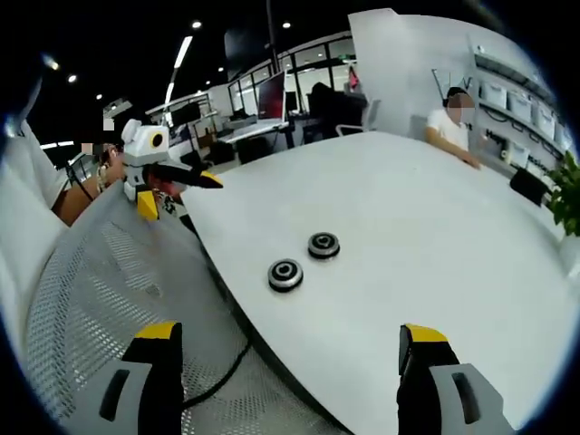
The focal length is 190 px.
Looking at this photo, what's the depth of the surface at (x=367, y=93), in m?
1.56 m

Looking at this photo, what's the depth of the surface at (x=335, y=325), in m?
0.18 m

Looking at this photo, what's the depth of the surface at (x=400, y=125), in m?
1.39 m

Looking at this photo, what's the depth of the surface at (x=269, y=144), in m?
1.88 m

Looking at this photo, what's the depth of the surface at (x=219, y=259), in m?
0.28 m

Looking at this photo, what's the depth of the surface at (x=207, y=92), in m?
3.11 m

